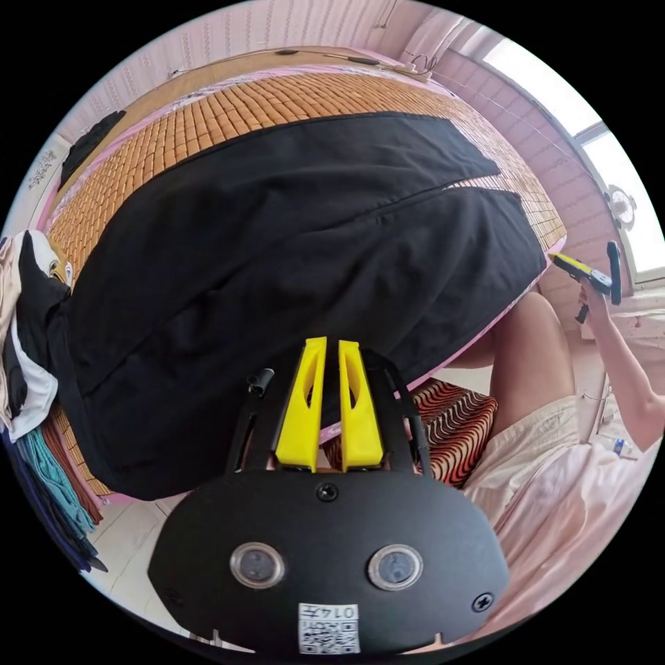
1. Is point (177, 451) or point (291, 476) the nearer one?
point (291, 476)
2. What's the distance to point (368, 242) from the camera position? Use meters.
0.205
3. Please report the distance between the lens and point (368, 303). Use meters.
0.202
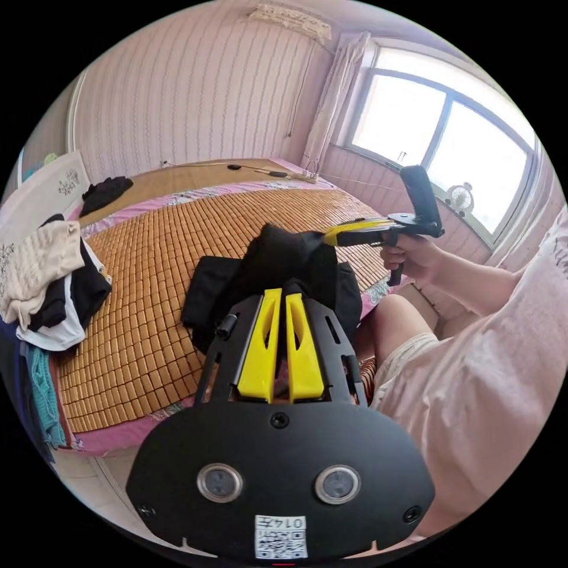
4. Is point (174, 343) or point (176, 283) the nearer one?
point (174, 343)
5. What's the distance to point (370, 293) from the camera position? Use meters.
0.558
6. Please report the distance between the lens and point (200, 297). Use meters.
0.391
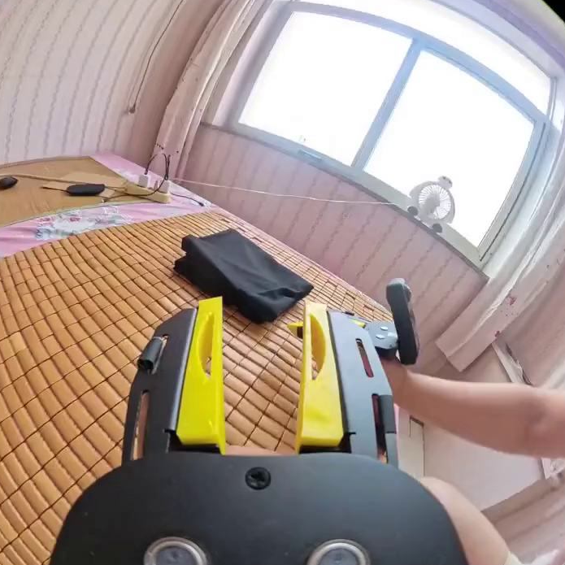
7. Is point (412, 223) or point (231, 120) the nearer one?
point (412, 223)
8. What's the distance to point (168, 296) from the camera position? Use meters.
0.435
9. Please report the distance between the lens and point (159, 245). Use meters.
0.572
